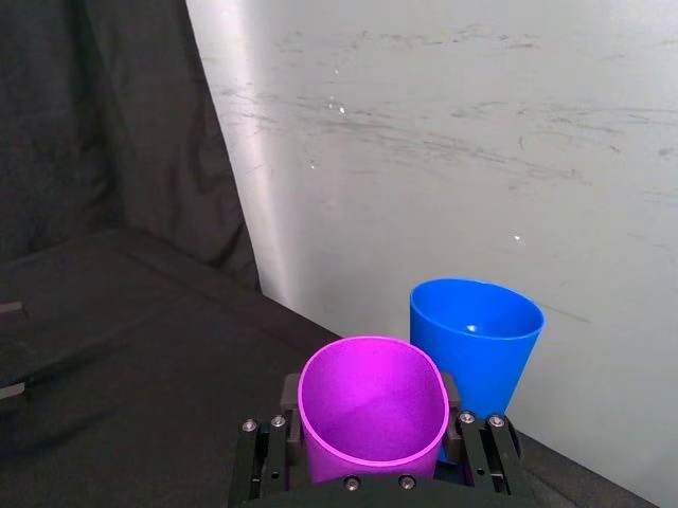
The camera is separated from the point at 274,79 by 31 inches.
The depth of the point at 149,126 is 30 inches.
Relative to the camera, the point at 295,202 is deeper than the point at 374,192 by 7 inches.
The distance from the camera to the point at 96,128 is 28 inches.
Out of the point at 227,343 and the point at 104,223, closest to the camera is the point at 227,343.
